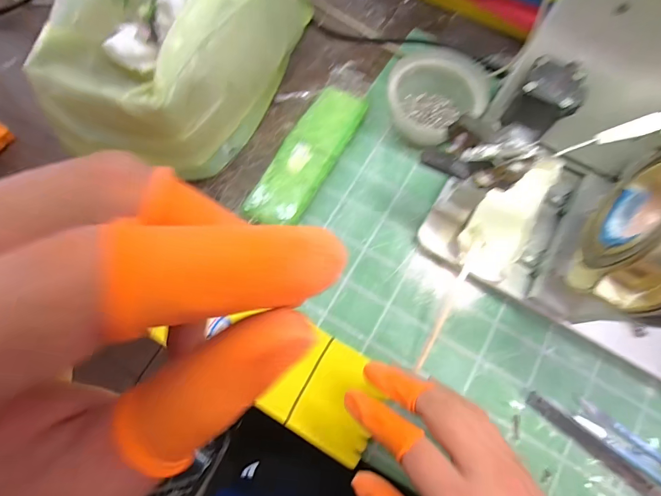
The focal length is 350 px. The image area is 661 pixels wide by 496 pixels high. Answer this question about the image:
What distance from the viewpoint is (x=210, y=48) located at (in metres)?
0.301

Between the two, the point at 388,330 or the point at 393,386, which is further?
the point at 388,330

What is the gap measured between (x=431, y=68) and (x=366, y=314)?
0.268 m

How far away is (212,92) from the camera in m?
0.323

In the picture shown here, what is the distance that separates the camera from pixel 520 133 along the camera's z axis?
25.5cm

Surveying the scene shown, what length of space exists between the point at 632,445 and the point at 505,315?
14.4 cm

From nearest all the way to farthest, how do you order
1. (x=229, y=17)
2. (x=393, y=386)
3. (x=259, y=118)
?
(x=393, y=386), (x=229, y=17), (x=259, y=118)

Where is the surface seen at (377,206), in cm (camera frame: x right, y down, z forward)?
(5.0, -4.4, 37.4)

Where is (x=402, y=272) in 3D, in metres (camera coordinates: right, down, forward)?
(0.072, 0.024, 0.352)

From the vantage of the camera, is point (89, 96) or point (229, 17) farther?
point (229, 17)

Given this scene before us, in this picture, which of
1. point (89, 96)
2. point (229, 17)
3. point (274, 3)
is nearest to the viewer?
point (89, 96)

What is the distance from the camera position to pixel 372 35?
17.52 inches

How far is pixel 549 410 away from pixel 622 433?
6.4 cm

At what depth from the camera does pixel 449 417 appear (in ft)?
0.693

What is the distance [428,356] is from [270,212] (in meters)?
0.203

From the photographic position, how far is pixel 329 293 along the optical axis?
1.128ft

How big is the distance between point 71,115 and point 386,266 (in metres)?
0.309

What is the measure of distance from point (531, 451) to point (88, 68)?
0.528 metres

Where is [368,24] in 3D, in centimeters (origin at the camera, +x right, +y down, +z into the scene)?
(4.9, -28.5, 45.0)

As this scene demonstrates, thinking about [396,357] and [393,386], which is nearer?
[393,386]

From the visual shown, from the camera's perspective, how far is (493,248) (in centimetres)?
33.5

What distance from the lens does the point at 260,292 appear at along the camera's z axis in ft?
0.240

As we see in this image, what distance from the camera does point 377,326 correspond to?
335mm
